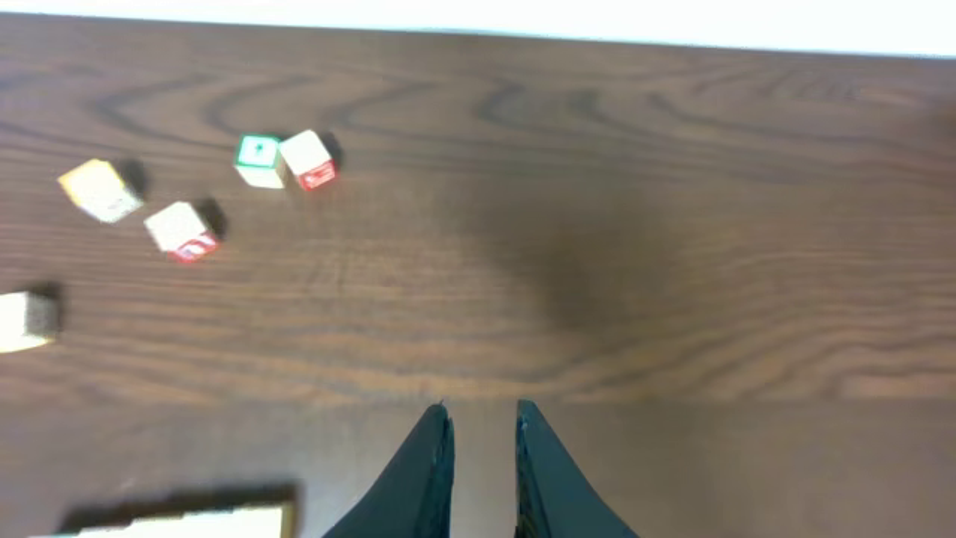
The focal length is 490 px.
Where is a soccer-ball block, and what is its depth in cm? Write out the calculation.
Location: (27, 311)
Endpoints: (28, 292), (28, 347)
Size in the image = 347 − 292 = 55 px
Real size ≈ 3.8 cm
Distance = focal length × real size ÷ size in the image = 490 × 3.8 ÷ 55 = 33.9 cm
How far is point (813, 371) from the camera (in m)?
0.383
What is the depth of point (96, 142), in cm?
39.8
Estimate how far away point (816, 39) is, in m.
0.481
